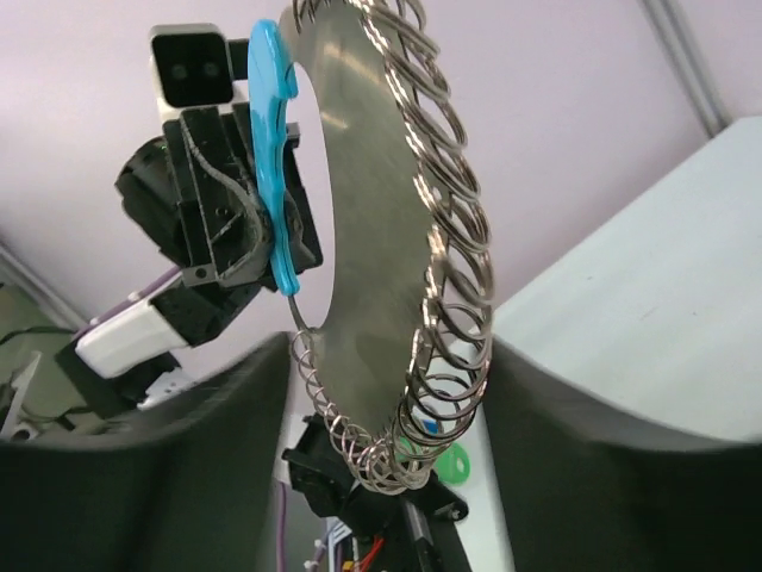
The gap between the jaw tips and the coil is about 1.5 inches.
